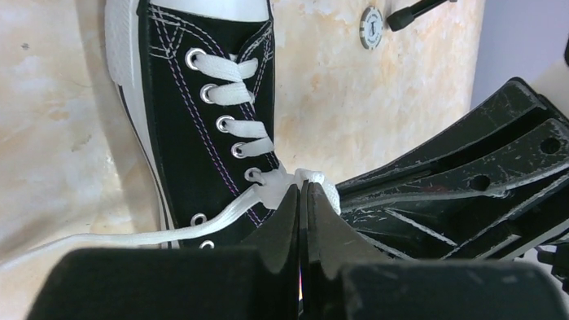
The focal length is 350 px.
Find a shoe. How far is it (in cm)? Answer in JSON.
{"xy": [191, 26], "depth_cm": 14.7}
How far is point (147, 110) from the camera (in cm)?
15.5
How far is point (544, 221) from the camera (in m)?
0.17
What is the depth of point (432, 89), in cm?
51.8
